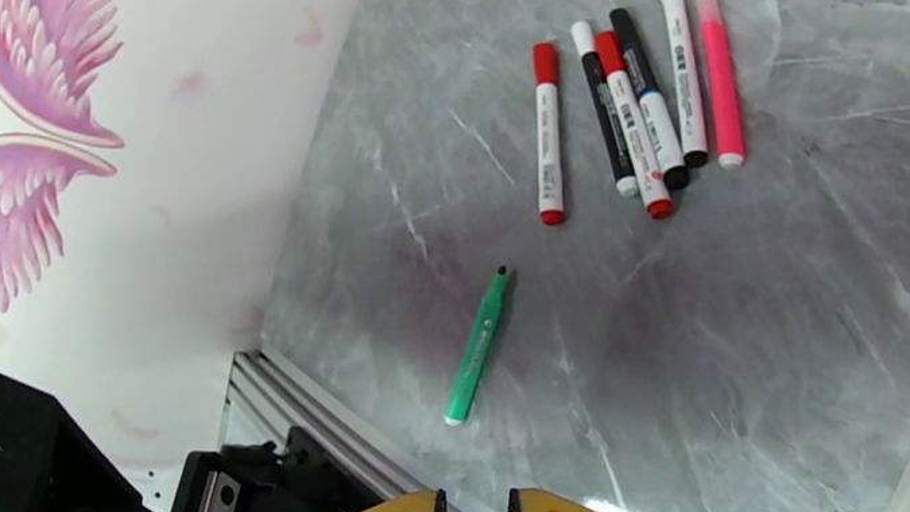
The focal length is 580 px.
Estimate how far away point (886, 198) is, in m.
0.236
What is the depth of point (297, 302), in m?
0.633
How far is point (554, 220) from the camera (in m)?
0.387
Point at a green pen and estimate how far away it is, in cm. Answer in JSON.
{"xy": [467, 380], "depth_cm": 40.5}
